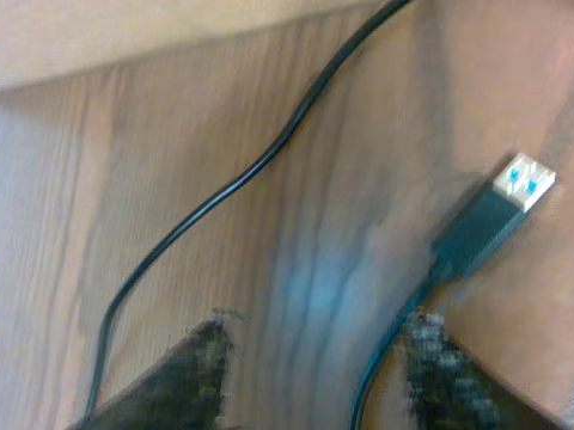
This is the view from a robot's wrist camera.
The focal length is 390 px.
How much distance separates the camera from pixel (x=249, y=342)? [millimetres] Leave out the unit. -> 166
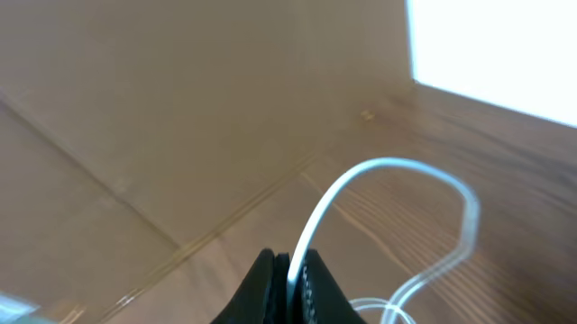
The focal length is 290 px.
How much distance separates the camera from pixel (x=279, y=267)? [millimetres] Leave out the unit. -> 83
